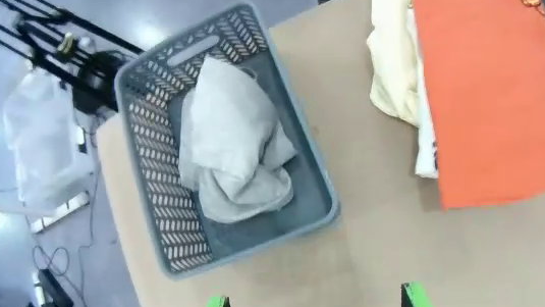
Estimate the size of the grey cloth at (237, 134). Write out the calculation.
Real size ≈ 19.7 cm
Endpoints: (233, 221), (241, 71)
Size in pixels = sqrt((241 - 233)^2 + (221 - 71)^2) = 150 px
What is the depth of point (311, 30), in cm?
53.4
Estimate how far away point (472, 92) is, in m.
0.376
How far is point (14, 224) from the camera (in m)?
1.818
